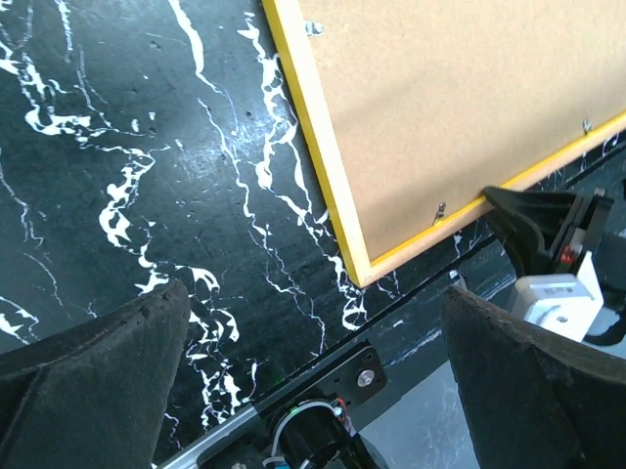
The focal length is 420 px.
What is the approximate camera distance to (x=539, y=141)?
0.42 meters

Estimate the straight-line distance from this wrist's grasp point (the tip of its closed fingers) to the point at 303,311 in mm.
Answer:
229

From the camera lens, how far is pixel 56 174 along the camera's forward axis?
0.25 m

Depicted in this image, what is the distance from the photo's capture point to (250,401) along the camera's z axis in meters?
0.38

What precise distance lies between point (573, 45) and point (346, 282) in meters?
0.31

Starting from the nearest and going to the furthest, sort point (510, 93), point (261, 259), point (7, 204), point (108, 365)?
point (108, 365)
point (7, 204)
point (261, 259)
point (510, 93)

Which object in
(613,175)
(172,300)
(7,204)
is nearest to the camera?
(172,300)

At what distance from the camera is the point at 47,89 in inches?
9.24

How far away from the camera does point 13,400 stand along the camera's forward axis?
64 millimetres

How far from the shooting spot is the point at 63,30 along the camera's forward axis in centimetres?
22.9

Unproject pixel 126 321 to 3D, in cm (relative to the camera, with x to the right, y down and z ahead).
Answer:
(-4.5, 2.1, 10.3)

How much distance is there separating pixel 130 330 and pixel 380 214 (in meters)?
0.28

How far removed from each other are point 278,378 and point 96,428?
31.4 centimetres

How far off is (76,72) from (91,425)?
0.22 metres

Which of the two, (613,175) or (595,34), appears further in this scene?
(613,175)

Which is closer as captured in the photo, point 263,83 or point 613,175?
point 263,83

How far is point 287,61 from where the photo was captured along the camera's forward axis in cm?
28.2

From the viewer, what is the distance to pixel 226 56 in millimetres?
271

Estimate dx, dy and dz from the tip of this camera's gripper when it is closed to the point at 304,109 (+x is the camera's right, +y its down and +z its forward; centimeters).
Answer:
(-0.6, -10.6, 14.8)

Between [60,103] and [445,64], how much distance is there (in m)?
0.27

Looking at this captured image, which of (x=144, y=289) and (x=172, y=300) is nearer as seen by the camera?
(x=172, y=300)

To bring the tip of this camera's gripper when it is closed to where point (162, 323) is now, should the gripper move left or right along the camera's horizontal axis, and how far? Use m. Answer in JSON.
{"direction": "left", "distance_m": 0.044}

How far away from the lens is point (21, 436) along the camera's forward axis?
0.07m

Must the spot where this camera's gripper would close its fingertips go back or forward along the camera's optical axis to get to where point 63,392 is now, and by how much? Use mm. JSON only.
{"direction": "back", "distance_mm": 73}

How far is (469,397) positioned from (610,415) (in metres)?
0.06

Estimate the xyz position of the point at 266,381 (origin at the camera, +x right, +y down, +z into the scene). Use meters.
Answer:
(-0.042, 0.133, 0.382)

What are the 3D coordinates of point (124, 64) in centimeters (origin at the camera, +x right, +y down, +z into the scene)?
(-11.0, -9.9, 24.8)
